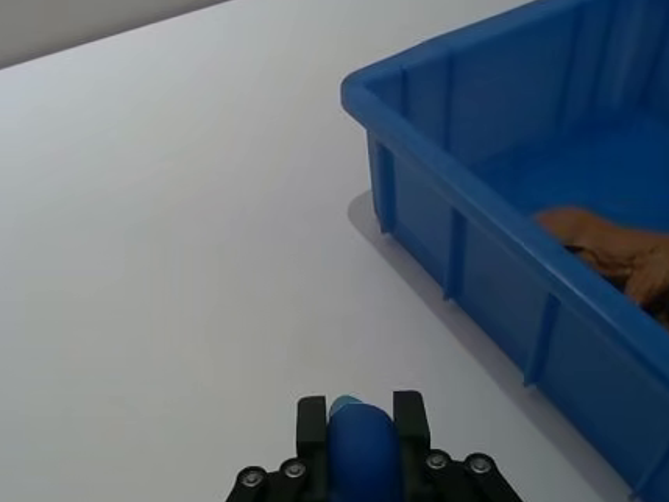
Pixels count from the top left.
The scene depth at the spot at [471, 33] is 9.6 inches.
Measured from the camera, the farther of the spot at [376, 103] and the spot at [80, 47] is the spot at [80, 47].
From the lens, the spot at [496, 359] is about 8.9 inches away.
The range from the camera to the spot at [390, 368] is 9.0 inches.
